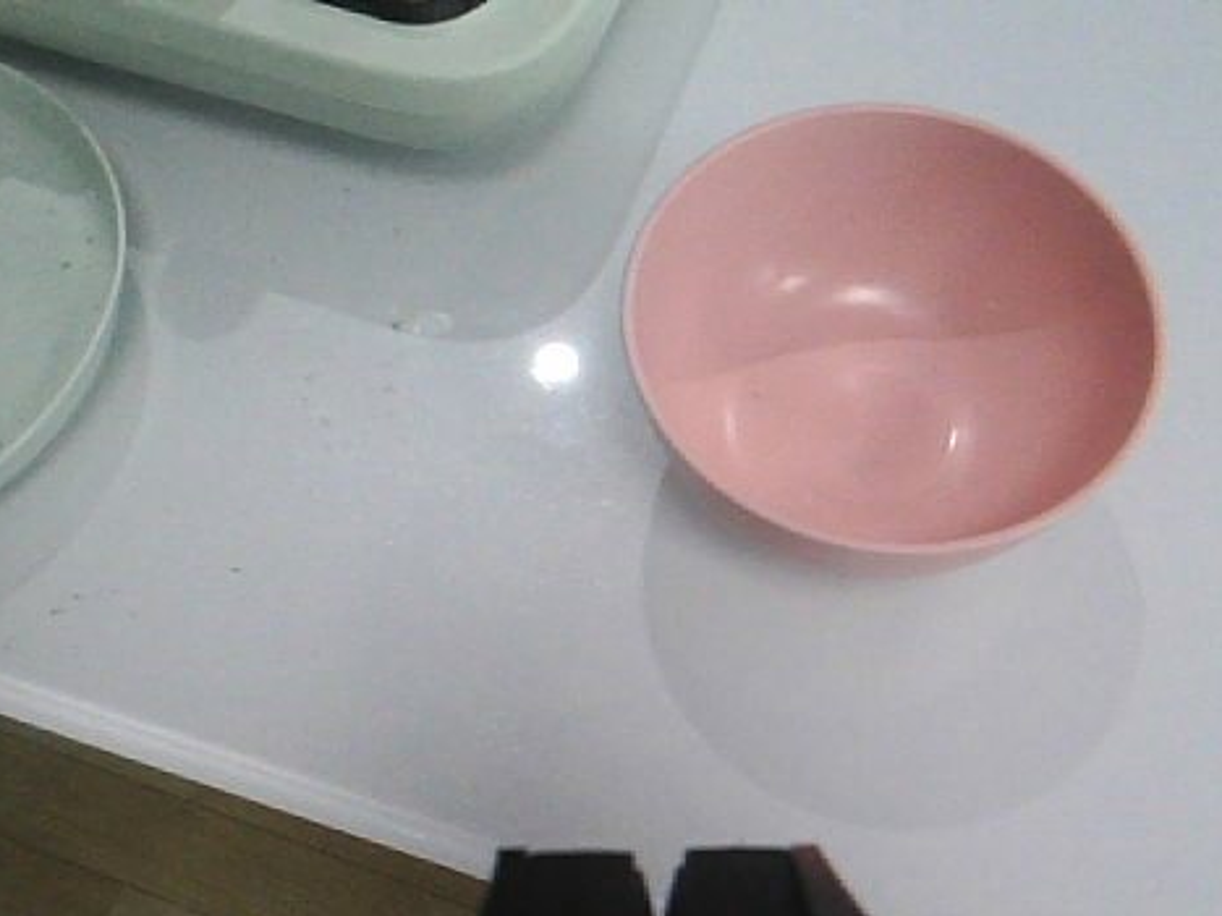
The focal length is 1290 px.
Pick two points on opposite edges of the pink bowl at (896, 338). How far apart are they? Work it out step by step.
Physical size ≈ 13.3 cm
Edge pixels: (626, 329), (1157, 329)
Size in the image = 1157 − 626 = 531 px
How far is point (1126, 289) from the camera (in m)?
0.34
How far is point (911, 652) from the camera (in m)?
0.35
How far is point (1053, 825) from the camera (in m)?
0.33
